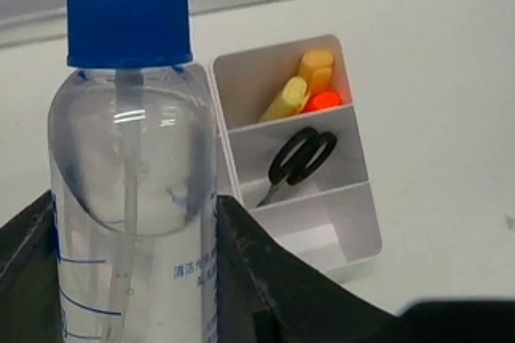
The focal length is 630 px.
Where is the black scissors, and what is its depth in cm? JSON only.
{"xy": [308, 149], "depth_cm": 45.2}
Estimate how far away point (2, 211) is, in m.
0.512
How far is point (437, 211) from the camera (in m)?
0.515
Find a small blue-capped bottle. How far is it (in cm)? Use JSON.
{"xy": [131, 120], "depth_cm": 10.5}
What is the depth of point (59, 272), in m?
0.121
